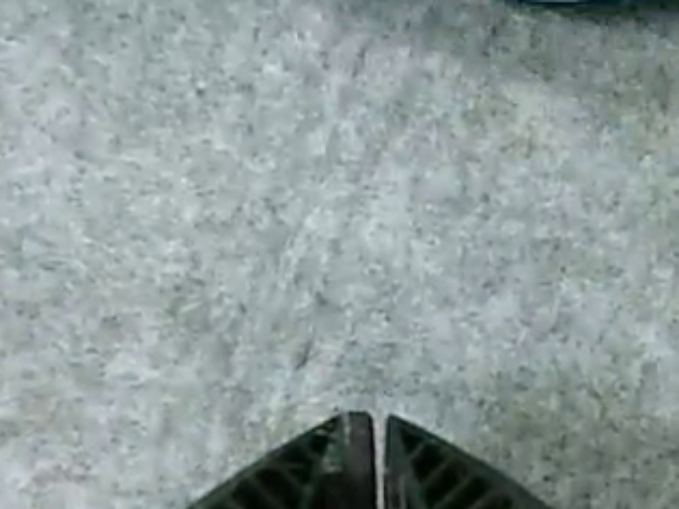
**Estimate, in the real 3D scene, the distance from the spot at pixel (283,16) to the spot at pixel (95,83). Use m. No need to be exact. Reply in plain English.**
As the crow flies, the spot at pixel (283,16) to the spot at pixel (95,83) is 0.03 m.

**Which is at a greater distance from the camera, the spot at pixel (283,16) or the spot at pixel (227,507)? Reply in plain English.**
Of the two, the spot at pixel (283,16) and the spot at pixel (227,507), the farther is the spot at pixel (283,16).

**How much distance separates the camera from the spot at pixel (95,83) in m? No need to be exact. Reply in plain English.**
The camera is separated from the spot at pixel (95,83) by 0.17 m.

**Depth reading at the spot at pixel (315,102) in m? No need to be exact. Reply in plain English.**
Measured from the camera, the spot at pixel (315,102) is 0.16 m away.

